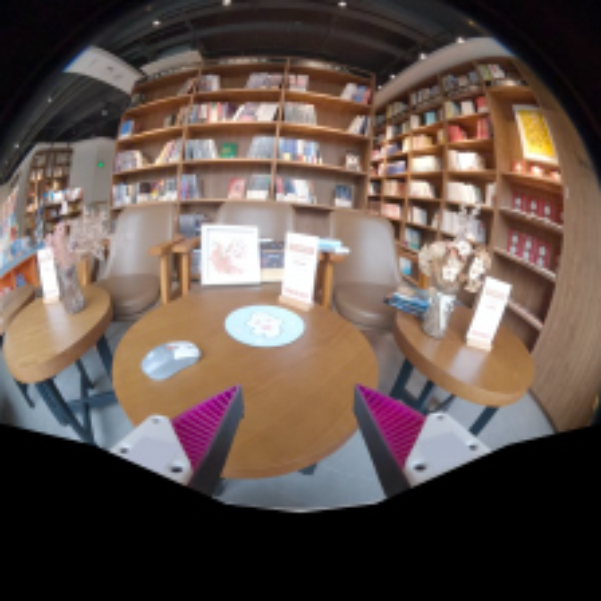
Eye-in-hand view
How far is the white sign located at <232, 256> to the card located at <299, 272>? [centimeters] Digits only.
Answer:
52.2
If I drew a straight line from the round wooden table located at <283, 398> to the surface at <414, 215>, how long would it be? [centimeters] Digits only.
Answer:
311.5
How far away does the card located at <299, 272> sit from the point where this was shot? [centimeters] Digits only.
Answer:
67.1
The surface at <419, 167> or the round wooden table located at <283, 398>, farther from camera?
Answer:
surface at <419, 167>
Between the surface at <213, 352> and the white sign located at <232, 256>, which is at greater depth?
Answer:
white sign located at <232, 256>
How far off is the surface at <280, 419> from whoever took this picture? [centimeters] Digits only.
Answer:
32.4
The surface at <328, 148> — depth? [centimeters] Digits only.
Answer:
201.7
